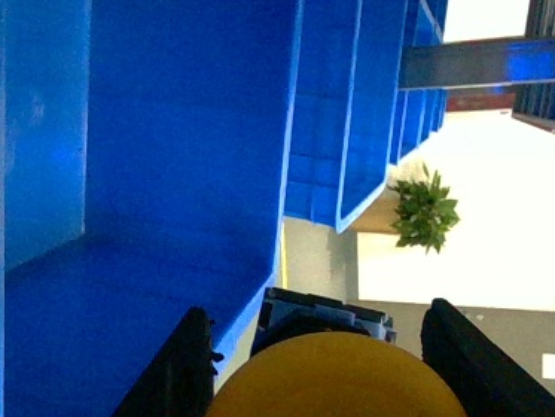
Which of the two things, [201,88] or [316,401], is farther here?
[201,88]

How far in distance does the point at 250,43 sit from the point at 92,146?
0.497ft

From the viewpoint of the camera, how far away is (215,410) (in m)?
0.077

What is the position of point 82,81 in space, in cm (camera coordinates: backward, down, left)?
(-45.5, -9.9, 15.2)

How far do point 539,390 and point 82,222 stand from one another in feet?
1.480

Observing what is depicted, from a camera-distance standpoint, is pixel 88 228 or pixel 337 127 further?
pixel 337 127

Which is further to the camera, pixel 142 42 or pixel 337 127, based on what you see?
pixel 337 127

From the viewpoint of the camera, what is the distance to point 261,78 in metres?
0.442

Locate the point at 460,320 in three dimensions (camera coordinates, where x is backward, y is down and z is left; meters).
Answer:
(-0.094, 0.017, -0.028)

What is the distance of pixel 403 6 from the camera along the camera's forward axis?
92.6 centimetres

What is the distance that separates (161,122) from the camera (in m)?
0.459

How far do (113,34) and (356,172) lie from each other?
1.904 feet

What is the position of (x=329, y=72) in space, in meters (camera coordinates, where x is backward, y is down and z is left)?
(-0.625, -0.143, -0.054)

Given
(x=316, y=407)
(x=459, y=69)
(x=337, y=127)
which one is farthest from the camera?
(x=459, y=69)

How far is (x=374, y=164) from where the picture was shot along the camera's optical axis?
3.176 ft

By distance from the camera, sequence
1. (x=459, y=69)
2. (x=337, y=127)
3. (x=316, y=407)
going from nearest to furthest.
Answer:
(x=316, y=407)
(x=337, y=127)
(x=459, y=69)

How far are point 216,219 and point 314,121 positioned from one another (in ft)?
0.711

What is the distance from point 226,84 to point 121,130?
0.307ft

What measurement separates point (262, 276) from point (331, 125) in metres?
0.231

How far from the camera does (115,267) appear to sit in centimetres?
45.3

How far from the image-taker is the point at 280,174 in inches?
18.00

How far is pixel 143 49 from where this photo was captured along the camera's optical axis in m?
0.450

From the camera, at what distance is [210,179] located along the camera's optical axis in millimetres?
463
